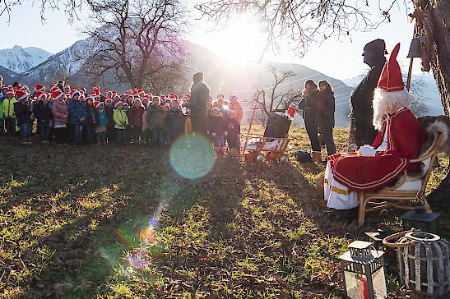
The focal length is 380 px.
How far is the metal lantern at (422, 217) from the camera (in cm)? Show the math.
Endpoints: (400, 217), (439, 217)
Physical size ≈ 35.3 cm
Apparent size = 439 - 400 = 39 px
Distance = focal length · physical size / apparent size = 380 · 35.3 / 39 = 343.9 cm
